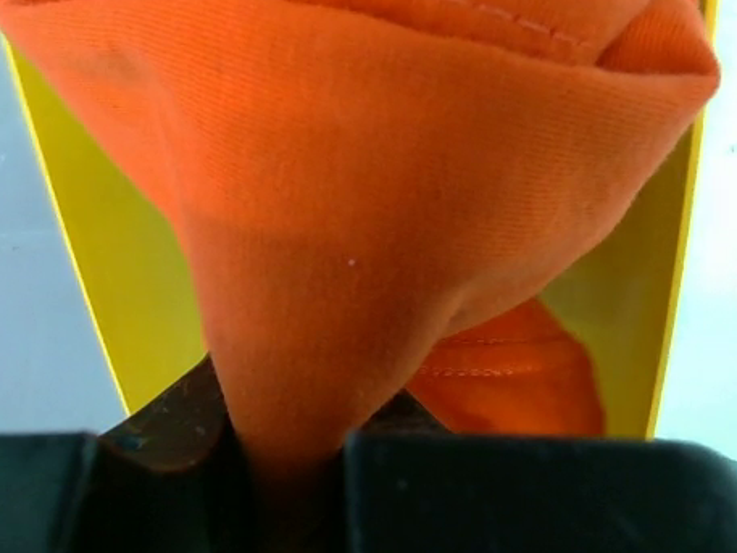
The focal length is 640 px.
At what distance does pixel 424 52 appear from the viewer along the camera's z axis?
7.2cm

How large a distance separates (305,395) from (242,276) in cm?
1.7

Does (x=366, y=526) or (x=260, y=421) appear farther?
(x=260, y=421)

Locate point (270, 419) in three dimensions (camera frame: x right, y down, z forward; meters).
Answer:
(-0.013, 0.018, 0.080)

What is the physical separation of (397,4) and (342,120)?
16 mm

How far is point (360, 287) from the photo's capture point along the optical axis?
77 millimetres

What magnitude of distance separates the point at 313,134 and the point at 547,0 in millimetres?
34

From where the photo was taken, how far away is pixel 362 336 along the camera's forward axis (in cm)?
7.9

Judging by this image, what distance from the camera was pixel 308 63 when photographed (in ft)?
0.23

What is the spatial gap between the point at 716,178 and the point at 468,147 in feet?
0.60

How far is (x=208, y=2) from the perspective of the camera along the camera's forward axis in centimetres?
7.2

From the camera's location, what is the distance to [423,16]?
0.248 feet

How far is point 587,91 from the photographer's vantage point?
76 millimetres

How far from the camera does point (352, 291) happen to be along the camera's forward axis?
0.253ft

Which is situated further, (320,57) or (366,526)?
(320,57)

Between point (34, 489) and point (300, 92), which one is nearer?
point (34, 489)

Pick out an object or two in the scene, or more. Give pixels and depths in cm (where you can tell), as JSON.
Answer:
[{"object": "yellow tub", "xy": [134, 303]}, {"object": "orange shirt", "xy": [358, 157], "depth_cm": 7.4}]

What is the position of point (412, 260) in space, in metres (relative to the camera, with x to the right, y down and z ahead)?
(0.005, -0.002, 0.078)
